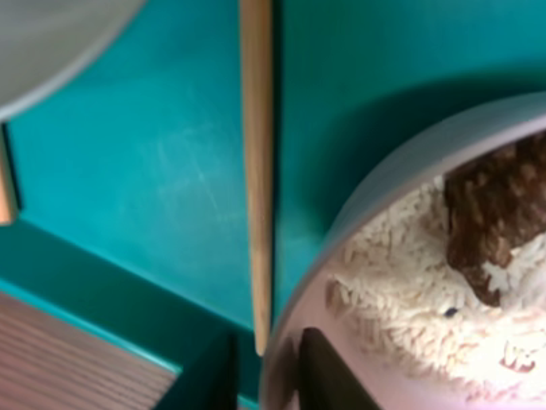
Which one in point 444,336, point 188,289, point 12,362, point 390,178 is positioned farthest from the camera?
point 12,362

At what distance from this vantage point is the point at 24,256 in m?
0.121

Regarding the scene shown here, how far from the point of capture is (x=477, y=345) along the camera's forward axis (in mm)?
111

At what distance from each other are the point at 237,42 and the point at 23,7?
47mm

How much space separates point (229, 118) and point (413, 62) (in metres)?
0.044

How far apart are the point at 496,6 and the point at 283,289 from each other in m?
0.087

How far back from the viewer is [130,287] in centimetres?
12.7

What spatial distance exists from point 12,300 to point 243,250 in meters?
0.084

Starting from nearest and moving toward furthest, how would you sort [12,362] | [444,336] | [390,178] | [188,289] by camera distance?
[390,178]
[444,336]
[188,289]
[12,362]

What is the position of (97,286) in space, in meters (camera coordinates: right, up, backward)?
(-0.050, -0.023, -0.124)

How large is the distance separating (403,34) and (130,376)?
13.9 centimetres

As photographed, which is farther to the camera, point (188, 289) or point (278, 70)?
point (188, 289)

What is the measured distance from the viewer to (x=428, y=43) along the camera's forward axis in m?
0.095

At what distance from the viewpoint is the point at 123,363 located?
0.151 meters

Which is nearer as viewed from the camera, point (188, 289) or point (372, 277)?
point (372, 277)

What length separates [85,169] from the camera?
11.8 centimetres

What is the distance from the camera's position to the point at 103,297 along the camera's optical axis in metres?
0.123

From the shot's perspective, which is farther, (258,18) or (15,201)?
(15,201)

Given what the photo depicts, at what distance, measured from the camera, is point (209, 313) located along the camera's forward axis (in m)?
0.133

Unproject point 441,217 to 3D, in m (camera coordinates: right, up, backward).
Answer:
(0.036, -0.003, -0.095)

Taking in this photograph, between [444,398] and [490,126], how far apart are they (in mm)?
76

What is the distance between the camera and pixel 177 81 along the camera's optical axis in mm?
105

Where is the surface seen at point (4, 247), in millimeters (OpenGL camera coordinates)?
(-75, -12, -120)
